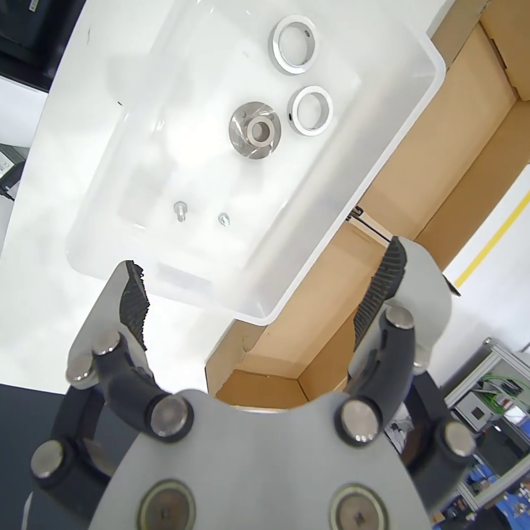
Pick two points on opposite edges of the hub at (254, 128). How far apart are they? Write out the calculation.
True size ≈ 5.7 cm
Edge pixels: (254, 101), (254, 159)
Apparent size = 159 − 101 = 58 px
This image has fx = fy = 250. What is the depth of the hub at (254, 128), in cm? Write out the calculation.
Distance from the camera = focal length × true size ÷ apparent size = 250 × 5.7 ÷ 58 = 24.6 cm
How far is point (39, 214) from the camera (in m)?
0.247
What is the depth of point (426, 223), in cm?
41.4
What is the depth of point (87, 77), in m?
0.209
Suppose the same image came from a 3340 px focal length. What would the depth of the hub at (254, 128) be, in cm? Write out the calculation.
Distance from the camera = focal length × true size ÷ apparent size = 3340 × 5.7 ÷ 58 = 328.2 cm
